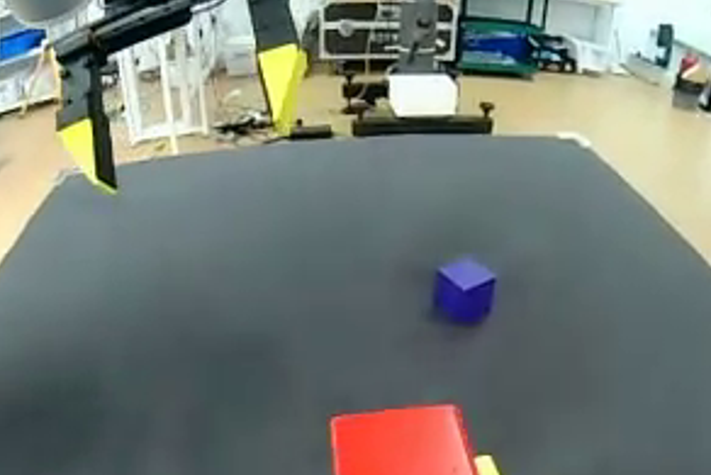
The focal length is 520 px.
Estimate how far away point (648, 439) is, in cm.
28.9
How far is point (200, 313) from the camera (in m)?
0.346
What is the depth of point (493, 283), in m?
0.353
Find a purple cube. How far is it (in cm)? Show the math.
Pixel: (466, 283)
Edge pixels: (461, 322), (468, 259)
Size in the image = √((468 − 461)² + (322 − 259)²) = 63 px
Physical size ≈ 4.4 cm
Depth = focal length × physical size ÷ size in the image = 520 × 4.4 ÷ 63 = 36.3 cm
